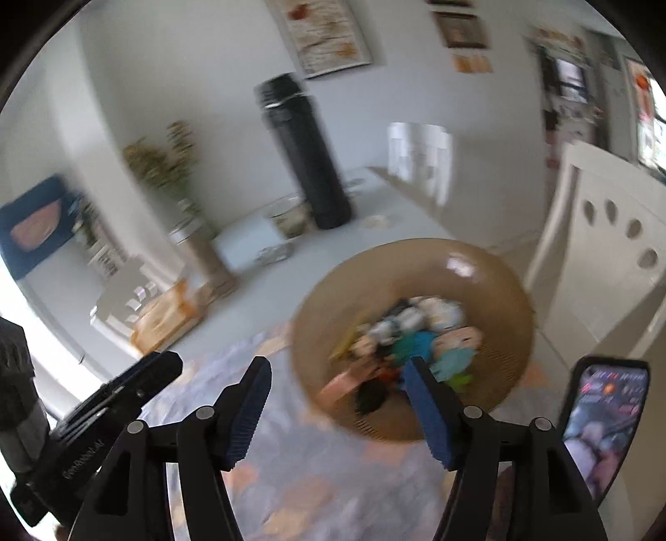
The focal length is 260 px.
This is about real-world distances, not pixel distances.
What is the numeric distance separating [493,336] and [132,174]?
42.67 inches

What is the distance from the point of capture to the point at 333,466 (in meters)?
0.230

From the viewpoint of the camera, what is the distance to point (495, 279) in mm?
257

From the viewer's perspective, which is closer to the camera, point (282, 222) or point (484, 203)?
point (282, 222)

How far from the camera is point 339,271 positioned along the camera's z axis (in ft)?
1.152

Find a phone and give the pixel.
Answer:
[604,412]

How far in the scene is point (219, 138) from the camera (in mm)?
745

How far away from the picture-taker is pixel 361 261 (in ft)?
1.169

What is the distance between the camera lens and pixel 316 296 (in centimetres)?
33.5

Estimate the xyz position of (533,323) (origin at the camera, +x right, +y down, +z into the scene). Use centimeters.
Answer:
(18.4, 2.6, 18.5)

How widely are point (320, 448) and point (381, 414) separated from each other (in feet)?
0.273

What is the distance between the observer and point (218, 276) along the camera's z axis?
20.99 inches

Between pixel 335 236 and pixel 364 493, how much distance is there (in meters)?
0.504

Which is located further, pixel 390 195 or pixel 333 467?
pixel 390 195

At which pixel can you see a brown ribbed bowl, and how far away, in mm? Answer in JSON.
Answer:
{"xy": [479, 254], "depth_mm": 279}

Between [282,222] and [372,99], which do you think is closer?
[282,222]

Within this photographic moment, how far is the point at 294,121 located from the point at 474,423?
544 millimetres

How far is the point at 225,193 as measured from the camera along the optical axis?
89.0 cm

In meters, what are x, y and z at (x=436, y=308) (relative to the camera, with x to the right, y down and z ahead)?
(0.128, 0.017, 0.310)
